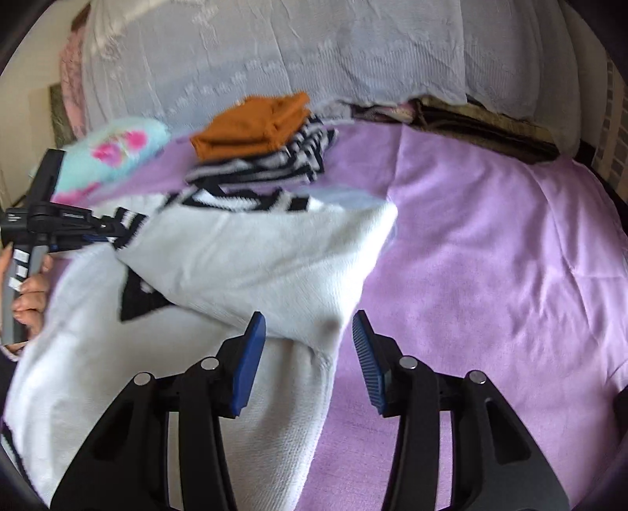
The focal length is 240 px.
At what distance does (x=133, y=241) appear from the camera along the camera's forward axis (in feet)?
0.749

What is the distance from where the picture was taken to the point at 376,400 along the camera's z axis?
70mm

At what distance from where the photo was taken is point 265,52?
479mm

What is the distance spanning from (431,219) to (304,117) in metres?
0.286

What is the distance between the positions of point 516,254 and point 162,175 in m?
0.575

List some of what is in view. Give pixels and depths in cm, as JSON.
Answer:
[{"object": "cuff", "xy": [128, 226], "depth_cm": 25.2}, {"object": "orange garment", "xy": [255, 126], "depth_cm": 29.5}, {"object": "sweater", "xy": [255, 260], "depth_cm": 19.0}, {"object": "purple bed cover", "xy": [491, 256], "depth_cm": 19.0}]

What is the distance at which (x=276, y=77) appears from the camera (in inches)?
20.79

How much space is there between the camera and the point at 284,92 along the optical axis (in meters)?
0.554

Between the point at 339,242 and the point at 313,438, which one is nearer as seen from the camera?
the point at 313,438

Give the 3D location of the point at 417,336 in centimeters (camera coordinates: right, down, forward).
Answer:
(7.1, 5.3, 14.2)

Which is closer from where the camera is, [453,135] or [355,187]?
[355,187]

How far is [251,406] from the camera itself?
0.365 ft

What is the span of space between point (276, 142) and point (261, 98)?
20.8 cm

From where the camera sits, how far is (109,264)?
8.20 inches

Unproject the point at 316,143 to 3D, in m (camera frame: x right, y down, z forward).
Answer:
(0.010, -0.182, 0.359)

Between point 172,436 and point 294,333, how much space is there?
0.104 meters

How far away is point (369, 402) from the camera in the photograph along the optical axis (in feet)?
0.377

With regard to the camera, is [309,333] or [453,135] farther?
[453,135]
